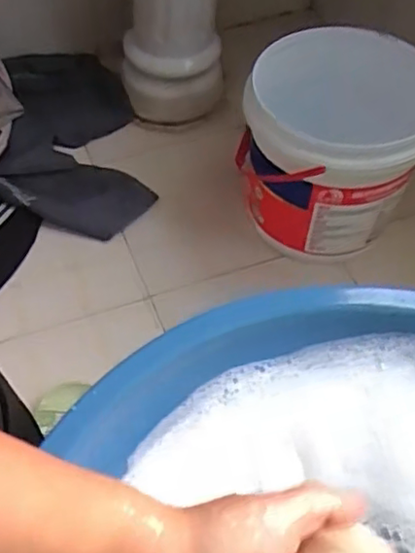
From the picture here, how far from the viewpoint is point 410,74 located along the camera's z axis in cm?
97.4

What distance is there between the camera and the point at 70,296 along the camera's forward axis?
3.128ft

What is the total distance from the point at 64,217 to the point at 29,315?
186 mm

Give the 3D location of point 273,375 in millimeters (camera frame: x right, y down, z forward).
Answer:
(47, 71, 476)

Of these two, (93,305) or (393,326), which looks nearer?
(393,326)

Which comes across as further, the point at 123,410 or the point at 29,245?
the point at 29,245

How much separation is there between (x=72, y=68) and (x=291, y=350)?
0.957m

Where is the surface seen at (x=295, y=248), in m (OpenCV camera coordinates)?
(0.132, -0.044, 0.980)

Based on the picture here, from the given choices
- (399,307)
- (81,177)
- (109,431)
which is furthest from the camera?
(81,177)

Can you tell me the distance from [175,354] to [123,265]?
56.5 centimetres

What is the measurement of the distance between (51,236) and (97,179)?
13.1cm

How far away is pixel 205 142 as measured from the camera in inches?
44.14

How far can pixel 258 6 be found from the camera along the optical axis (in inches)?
52.42

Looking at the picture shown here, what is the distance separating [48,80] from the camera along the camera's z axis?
125.0 cm

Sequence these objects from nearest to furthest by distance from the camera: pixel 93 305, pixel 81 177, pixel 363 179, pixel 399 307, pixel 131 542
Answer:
1. pixel 131 542
2. pixel 399 307
3. pixel 363 179
4. pixel 93 305
5. pixel 81 177

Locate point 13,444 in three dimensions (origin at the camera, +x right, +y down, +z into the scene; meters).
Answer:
(-0.098, 0.085, 0.318)

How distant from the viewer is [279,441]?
450 millimetres

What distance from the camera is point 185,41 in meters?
1.083

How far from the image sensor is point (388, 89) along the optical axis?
0.986m

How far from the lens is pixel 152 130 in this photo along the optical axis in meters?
1.155

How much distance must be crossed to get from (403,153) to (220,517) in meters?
0.634

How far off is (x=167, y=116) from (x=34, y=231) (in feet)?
1.154
